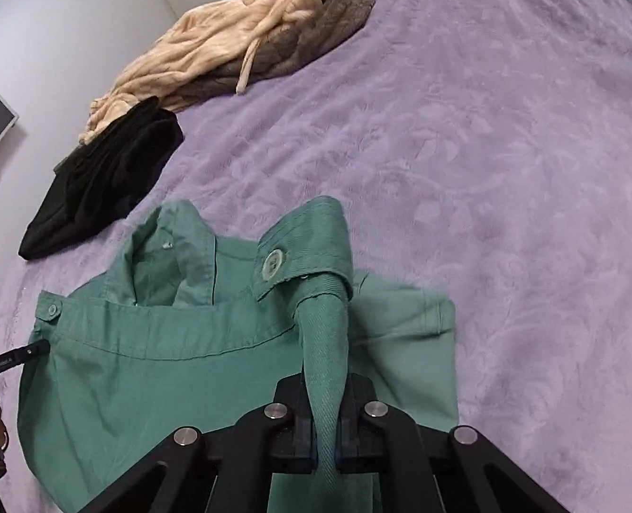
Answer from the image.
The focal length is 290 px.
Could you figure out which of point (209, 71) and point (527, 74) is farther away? Point (209, 71).
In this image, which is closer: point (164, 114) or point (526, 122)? Point (526, 122).
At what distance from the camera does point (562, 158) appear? About 21.0 centimetres.
